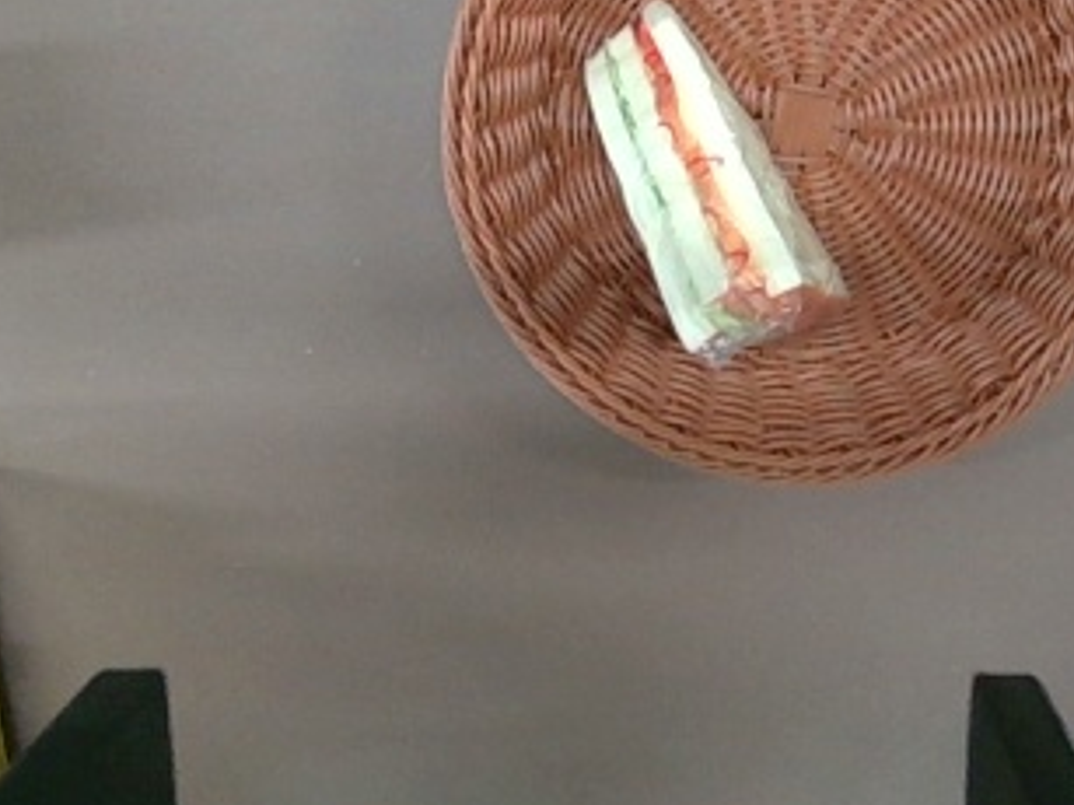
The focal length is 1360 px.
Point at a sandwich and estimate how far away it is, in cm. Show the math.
Position in the image: (746, 274)
Edges: (632, 219), (763, 146)
Size in pixels = √((763 − 632)² + (219 − 146)²) = 150 px
True size ≈ 5.7 cm
Depth = focal length × true size / size in pixels = 1360 × 5.7 / 150 = 51.7 cm
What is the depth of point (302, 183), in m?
0.608
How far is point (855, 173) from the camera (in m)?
0.581
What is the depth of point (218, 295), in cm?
62.1
